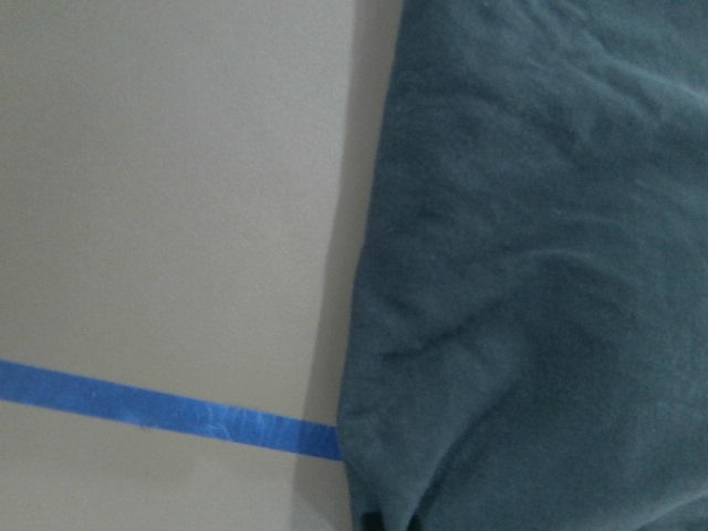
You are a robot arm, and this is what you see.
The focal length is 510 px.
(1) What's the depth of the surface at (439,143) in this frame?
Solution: 17 cm.
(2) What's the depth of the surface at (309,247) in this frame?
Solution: 16 cm.
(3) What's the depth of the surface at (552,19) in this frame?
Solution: 18 cm.
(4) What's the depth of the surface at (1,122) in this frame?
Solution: 13 cm.
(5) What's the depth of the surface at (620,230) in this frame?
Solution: 19 cm.
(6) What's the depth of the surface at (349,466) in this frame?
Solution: 15 cm.
